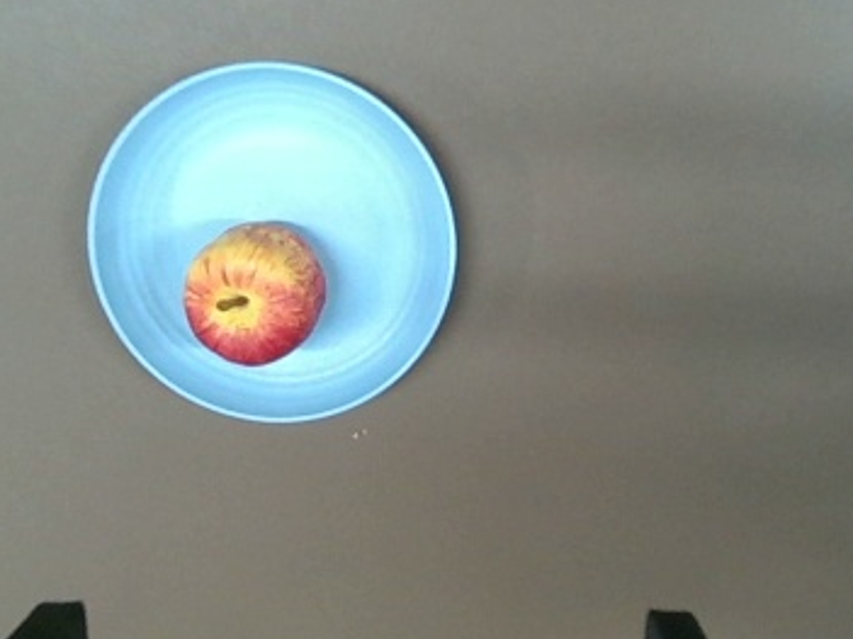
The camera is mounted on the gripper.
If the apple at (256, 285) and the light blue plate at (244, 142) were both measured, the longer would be the light blue plate.
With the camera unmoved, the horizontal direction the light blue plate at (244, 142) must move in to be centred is right.
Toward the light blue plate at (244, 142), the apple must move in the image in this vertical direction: up.
